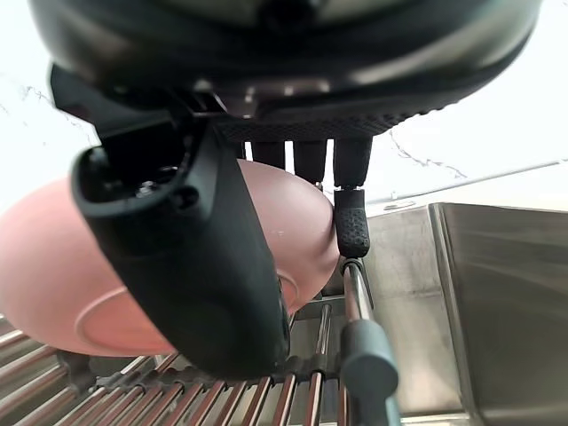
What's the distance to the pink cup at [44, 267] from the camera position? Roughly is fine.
The camera is 9 centimetres from the pink cup at [44, 267].

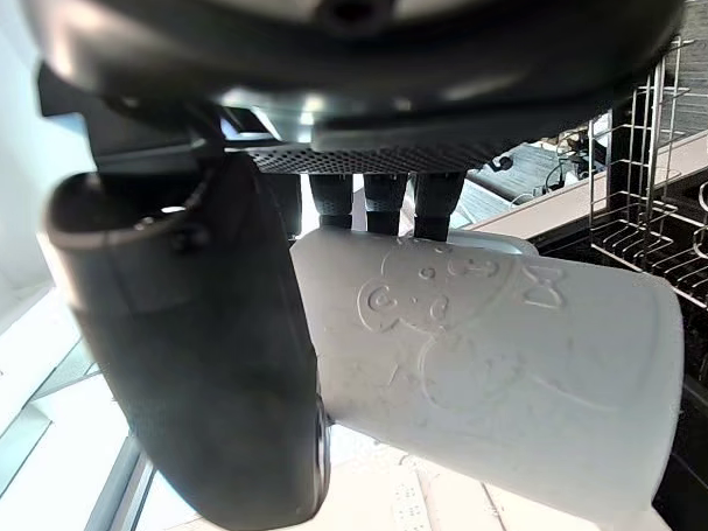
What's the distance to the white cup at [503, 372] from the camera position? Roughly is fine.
The camera is 8 centimetres from the white cup at [503, 372].

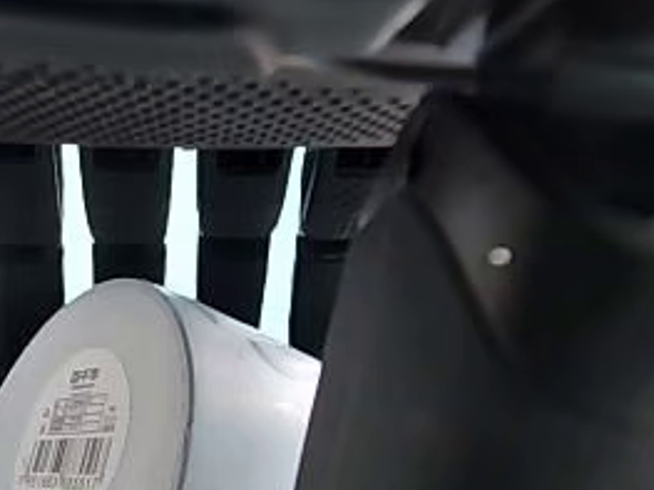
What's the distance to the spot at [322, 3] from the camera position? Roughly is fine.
The camera is 6 centimetres from the spot at [322, 3].

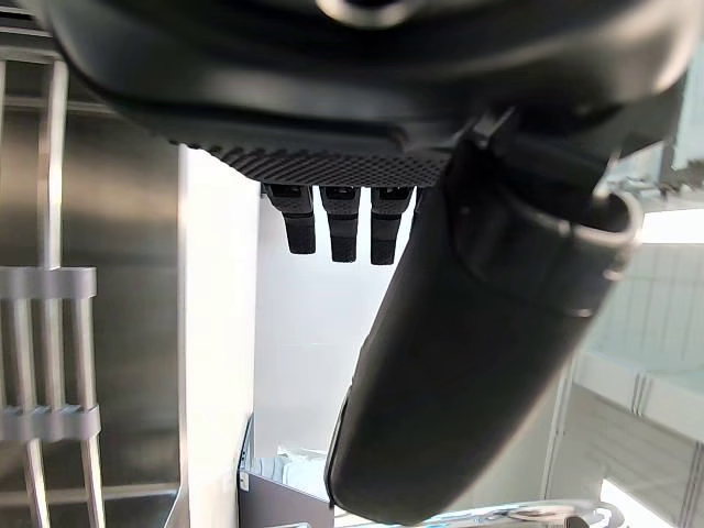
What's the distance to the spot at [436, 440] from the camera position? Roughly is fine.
The camera is 6 centimetres from the spot at [436, 440].

